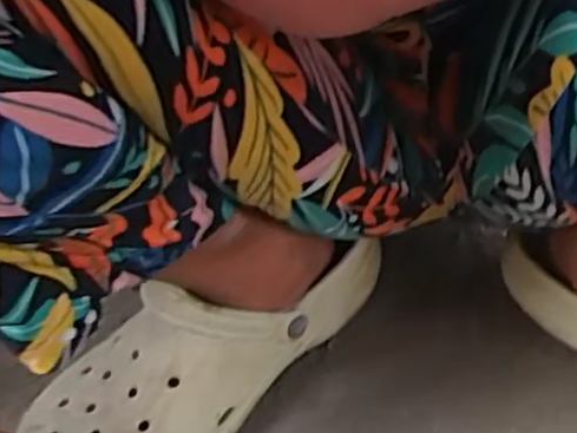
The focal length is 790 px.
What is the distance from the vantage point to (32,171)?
0.820ft

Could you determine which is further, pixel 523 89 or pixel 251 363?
pixel 251 363

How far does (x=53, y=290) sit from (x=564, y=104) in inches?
8.14

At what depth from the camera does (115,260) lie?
13.21 inches

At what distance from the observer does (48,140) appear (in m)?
0.25

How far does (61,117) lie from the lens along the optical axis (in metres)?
0.25

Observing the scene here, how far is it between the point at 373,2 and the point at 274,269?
0.21 metres

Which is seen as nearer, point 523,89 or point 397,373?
point 523,89

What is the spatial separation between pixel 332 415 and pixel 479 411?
0.281 ft

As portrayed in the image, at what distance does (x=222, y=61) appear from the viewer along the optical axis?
0.956ft

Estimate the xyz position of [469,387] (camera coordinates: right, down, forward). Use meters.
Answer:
(0.107, 0.101, 0.452)

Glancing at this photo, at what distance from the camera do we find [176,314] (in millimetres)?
429

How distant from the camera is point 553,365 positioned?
445 mm

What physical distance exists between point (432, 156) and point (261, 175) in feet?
0.32

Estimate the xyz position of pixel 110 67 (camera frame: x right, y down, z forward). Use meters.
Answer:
(-0.054, -0.046, 0.269)

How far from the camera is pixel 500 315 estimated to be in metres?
0.49

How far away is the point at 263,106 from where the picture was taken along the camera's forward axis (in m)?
0.31

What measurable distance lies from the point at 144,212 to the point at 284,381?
0.664ft

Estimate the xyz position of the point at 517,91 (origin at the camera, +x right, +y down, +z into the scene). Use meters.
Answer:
(0.090, -0.049, 0.308)

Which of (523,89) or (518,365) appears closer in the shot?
(523,89)

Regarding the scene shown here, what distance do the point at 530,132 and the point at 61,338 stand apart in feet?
0.67
